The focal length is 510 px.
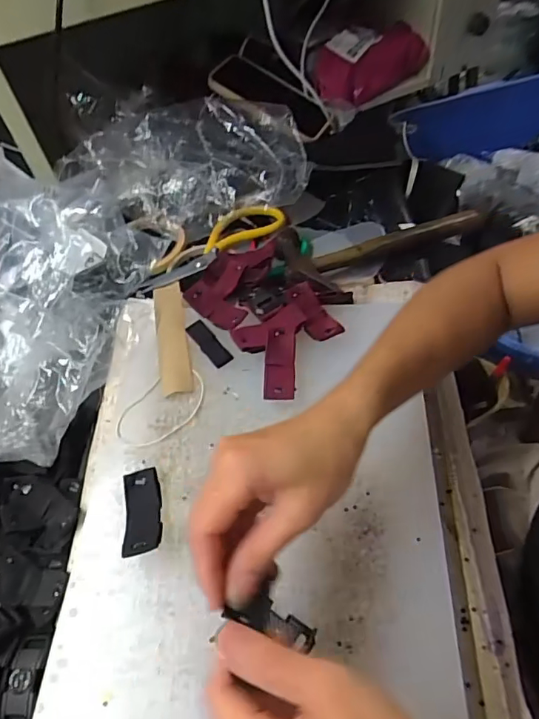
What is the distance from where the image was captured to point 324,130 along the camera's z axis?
2.186 feet

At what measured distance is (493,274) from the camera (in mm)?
383

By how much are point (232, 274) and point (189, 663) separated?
338 millimetres

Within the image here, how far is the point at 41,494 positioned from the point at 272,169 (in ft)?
1.343

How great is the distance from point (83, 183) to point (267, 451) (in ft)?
1.552

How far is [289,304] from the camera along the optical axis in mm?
461

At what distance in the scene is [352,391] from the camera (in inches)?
11.91

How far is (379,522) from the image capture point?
361 mm

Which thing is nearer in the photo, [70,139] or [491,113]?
[70,139]

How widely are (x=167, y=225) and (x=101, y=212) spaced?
7.4cm

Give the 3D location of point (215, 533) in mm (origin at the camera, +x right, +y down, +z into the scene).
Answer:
(-27, 87, 254)

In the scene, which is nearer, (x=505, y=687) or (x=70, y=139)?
(x=505, y=687)

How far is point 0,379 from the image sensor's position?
47.4 centimetres

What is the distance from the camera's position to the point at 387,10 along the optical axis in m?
0.886

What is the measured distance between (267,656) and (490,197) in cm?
80.1

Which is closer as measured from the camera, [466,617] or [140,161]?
[466,617]

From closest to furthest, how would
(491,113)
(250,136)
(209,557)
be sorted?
(209,557), (250,136), (491,113)

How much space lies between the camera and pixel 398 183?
64.4cm

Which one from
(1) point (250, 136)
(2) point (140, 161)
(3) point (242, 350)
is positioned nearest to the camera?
(3) point (242, 350)

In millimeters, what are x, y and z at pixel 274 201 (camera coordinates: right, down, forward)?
(6, -182, 588)

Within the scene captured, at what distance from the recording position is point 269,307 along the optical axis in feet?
1.520

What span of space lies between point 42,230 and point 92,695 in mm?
427

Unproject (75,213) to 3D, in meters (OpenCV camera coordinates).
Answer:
(-0.216, -0.161, 0.564)
